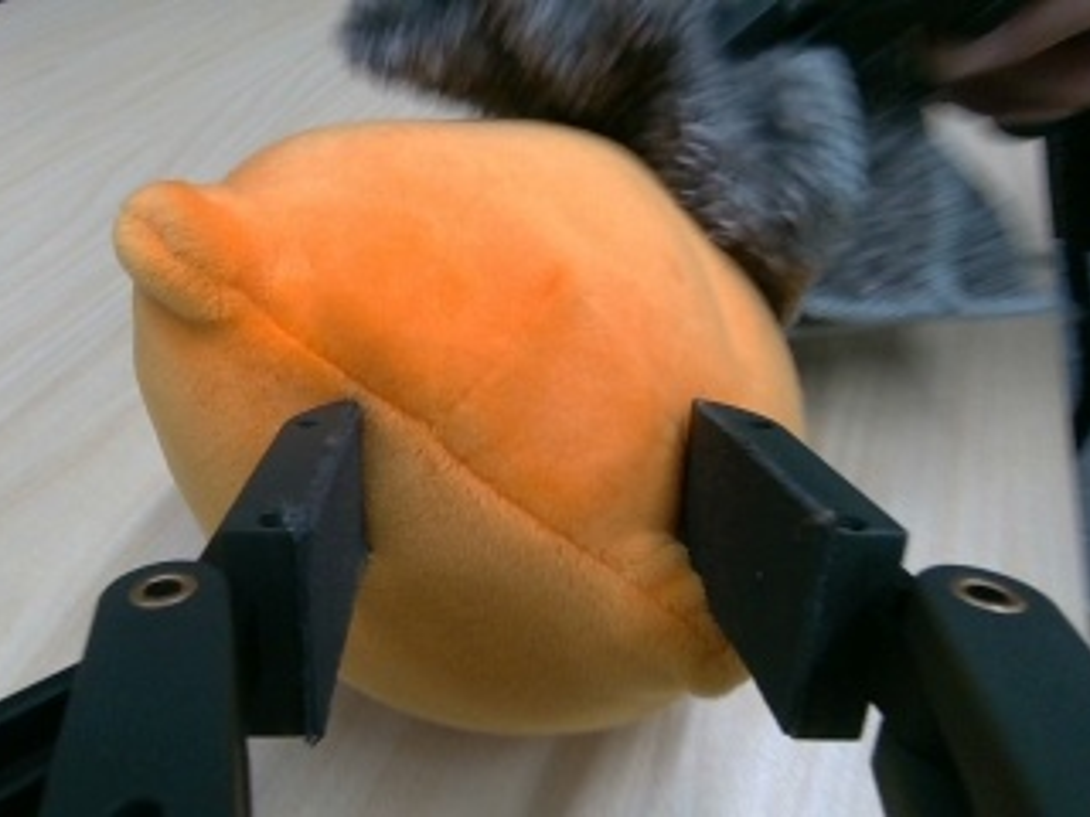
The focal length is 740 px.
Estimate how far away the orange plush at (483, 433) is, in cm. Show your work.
True size: about 10.4 cm
Endpoints: (392, 122), (571, 730)
Apparent size = sqrt((571 - 392)^2 + (730 - 122)^2) = 634 px
Distance from the camera = focal length * true size / apparent size = 740 * 10.4 / 634 = 12.1 cm
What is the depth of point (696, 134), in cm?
14.0
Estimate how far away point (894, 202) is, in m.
0.176
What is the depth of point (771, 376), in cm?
12.6
